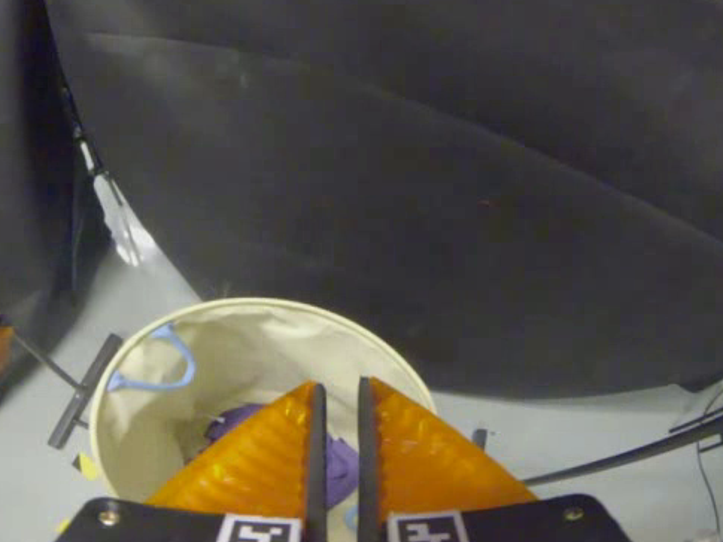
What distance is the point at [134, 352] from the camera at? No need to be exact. 49 centimetres
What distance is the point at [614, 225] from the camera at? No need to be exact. 48 centimetres
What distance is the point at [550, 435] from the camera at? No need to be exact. 81 centimetres
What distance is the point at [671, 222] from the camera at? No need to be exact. 45 centimetres
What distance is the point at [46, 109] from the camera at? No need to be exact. 65 centimetres
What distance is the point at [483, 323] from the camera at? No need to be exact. 70 centimetres
